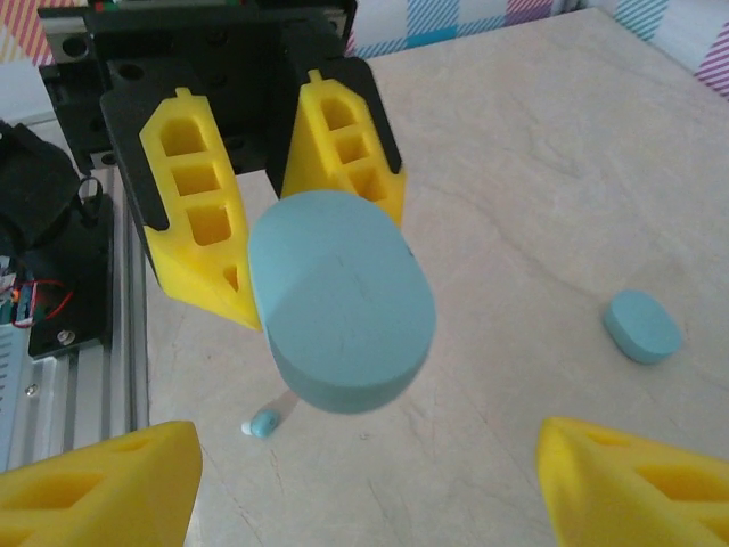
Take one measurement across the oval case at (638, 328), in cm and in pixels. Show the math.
Physical size ~ 4.8 cm
Edge pixels: (617, 347), (663, 308)
Size in the image = sqrt((663 - 617)**2 + (347 - 308)**2) = 60 px
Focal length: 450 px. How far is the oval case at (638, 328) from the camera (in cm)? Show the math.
Distance from the camera = focal length * physical size / size in the image = 450 * 4.8 / 60 = 36.0 cm
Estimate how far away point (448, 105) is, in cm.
57.4
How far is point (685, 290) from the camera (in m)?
0.394
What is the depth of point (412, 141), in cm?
53.8
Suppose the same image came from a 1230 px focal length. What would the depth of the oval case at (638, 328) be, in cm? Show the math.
Distance from the camera = focal length * physical size / size in the image = 1230 * 4.8 / 60 = 98.4 cm
